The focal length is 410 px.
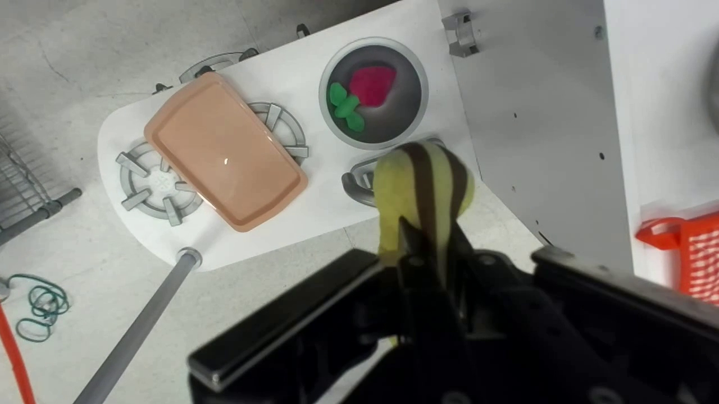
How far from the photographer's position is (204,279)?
129.4 centimetres

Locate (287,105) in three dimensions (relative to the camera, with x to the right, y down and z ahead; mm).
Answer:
(-108, -146, 624)

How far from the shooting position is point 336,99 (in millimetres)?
635

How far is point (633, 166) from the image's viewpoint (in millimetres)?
263

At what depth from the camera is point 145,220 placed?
696 millimetres

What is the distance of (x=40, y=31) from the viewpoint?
1.016 meters

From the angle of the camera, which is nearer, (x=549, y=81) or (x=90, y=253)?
(x=549, y=81)

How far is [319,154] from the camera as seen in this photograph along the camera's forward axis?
654 mm

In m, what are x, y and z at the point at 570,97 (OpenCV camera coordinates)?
(0.152, -0.075, 0.295)

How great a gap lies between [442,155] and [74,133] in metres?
1.261

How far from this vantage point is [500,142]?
492 mm

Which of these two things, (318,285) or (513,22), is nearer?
(318,285)

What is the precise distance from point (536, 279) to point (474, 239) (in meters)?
1.121

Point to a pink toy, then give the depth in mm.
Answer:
[373, 84], 633 mm

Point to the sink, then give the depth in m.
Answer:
[401,118], 0.645 m

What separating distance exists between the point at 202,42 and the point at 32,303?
3.367 ft

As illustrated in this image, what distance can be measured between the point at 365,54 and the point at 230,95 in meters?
0.206

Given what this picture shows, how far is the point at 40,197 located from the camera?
1071 millimetres

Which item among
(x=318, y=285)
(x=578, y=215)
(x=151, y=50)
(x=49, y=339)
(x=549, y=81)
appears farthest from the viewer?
(x=49, y=339)

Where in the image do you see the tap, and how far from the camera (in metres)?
(359,194), 0.518 metres
